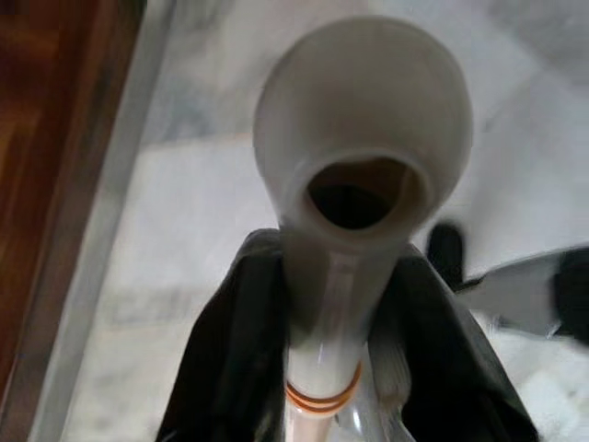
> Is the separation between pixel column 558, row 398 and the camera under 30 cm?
No.
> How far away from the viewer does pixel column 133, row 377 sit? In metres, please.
0.659 m.
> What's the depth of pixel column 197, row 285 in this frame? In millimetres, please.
651 mm.
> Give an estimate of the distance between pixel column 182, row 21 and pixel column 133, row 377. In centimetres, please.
62.0 cm.
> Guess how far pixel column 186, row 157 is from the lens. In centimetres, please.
64.3 cm.
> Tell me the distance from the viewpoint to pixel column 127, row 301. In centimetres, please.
65.3 cm.
